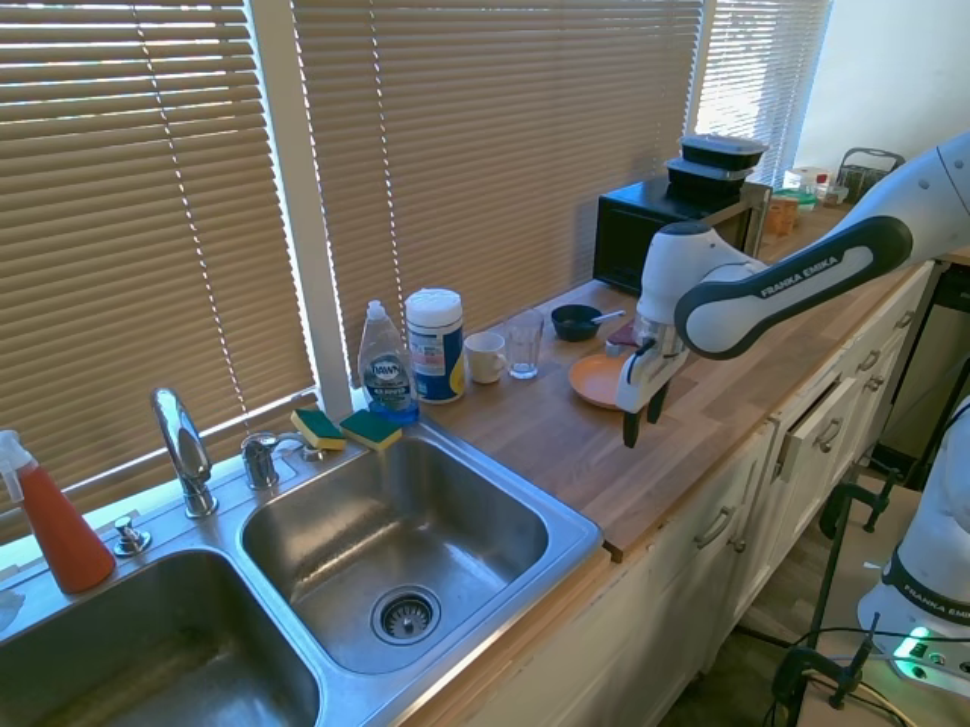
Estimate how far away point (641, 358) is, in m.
0.870
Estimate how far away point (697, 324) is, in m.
0.743
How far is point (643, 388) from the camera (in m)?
0.879
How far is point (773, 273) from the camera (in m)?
0.692
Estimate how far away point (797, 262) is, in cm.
67.7
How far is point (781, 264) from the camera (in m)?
0.693
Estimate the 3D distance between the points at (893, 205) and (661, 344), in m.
0.326
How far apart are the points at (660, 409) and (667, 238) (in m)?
0.322
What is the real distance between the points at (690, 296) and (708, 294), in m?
0.025
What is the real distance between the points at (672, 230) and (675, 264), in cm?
4.5
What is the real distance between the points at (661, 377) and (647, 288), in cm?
15.3
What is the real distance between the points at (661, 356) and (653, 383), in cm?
4.5
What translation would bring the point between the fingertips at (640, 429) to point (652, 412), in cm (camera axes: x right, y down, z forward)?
2.6, -2.6, 2.1
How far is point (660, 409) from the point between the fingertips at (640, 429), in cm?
4.8
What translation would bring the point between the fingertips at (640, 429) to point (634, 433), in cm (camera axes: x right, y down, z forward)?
-2.3, 0.1, -5.4
